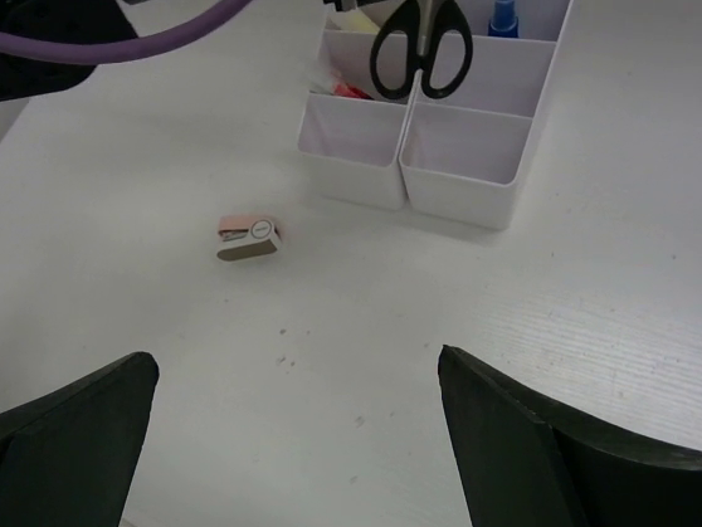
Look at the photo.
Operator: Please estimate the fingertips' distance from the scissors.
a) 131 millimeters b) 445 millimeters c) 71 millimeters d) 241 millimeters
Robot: d
